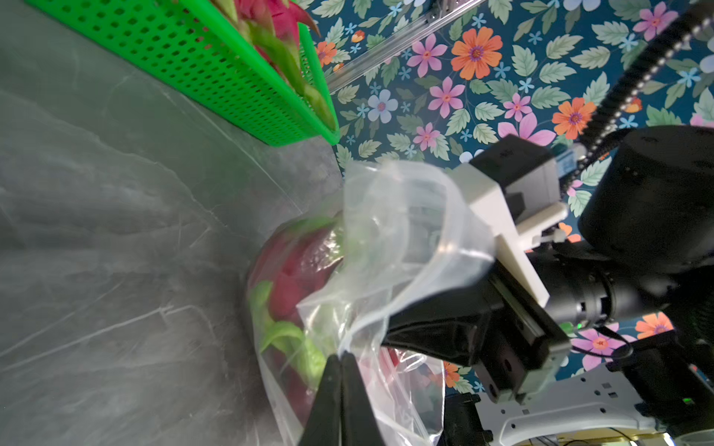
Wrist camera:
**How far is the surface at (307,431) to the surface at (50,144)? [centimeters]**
Between the surface at (307,431) and the surface at (50,144), the distance is 19.6 cm.

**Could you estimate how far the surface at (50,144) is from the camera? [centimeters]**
From where the picture was taken, the surface at (50,144) is about 13.9 cm away.

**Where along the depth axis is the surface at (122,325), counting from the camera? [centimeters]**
Seen from the camera, the surface at (122,325) lies at a depth of 14.3 cm.

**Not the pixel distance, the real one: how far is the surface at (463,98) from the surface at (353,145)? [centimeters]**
Going straight from the surface at (463,98) to the surface at (353,145) covers 32.8 cm.

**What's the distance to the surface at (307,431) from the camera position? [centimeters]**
In camera coordinates, the surface at (307,431) has a depth of 6.1 cm.

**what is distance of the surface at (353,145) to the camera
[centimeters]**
From where the picture was taken, the surface at (353,145) is about 78.1 cm away.

